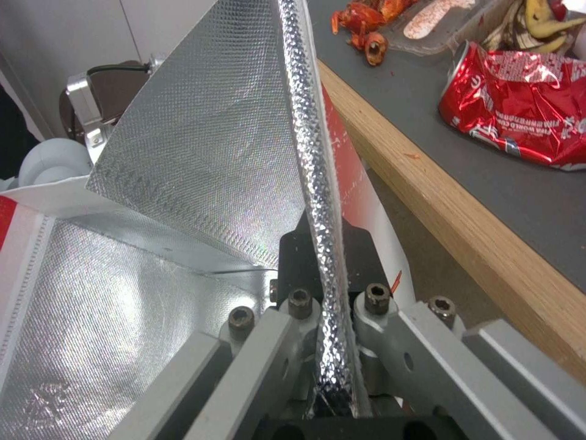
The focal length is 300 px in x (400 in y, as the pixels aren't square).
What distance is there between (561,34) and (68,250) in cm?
47.5

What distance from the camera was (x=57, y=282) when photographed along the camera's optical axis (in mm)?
224

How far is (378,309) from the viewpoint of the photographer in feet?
0.302

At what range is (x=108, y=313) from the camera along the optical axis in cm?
23.7

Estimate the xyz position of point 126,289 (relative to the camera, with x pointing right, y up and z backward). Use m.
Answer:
(-0.136, -0.041, -0.242)

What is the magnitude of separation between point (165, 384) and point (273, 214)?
0.422 ft

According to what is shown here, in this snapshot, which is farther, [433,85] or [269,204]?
[433,85]

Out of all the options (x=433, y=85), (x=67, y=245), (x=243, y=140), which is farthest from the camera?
(x=433, y=85)

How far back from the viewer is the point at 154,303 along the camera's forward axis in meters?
0.251

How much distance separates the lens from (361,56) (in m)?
0.360

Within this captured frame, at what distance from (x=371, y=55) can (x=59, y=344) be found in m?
0.364

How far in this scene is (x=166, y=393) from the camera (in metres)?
0.070

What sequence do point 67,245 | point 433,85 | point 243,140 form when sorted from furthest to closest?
point 433,85, point 67,245, point 243,140

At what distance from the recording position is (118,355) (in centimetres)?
23.5

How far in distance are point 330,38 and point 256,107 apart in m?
0.284

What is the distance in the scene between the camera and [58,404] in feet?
0.703

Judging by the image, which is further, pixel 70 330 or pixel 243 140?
pixel 70 330

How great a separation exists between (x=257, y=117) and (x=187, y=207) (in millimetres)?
63

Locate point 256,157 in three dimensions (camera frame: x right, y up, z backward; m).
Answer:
(-0.021, 0.028, -0.173)

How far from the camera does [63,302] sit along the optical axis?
226 mm

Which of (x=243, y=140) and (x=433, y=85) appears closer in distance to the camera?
(x=243, y=140)

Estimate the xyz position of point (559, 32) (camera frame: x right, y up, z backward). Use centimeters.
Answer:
(27.2, 14.6, -30.0)
